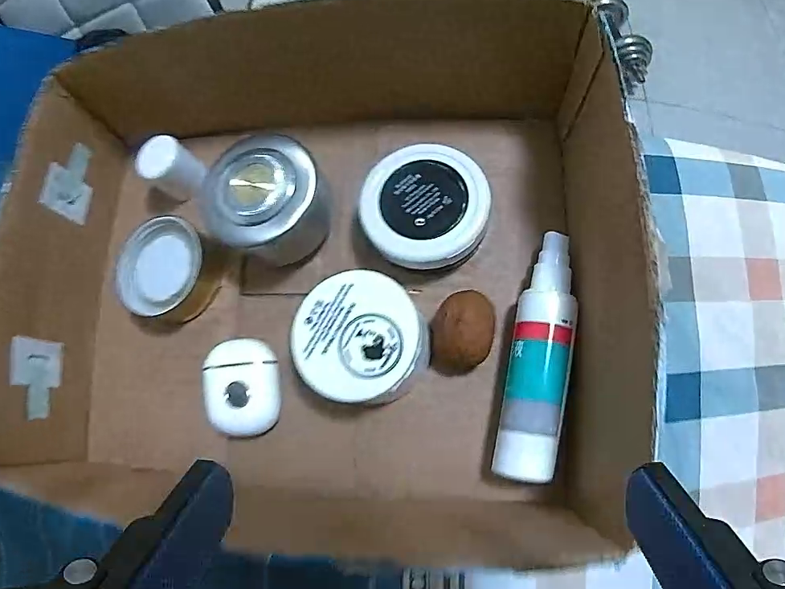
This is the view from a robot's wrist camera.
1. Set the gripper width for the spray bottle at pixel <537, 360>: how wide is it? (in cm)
About 3.2 centimetres across.
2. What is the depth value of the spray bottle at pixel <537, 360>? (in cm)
Maybe 23.8 centimetres.
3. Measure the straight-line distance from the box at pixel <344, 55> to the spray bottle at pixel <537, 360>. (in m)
It's about 0.194 metres.
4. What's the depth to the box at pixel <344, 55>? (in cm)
That's 24.2 centimetres.
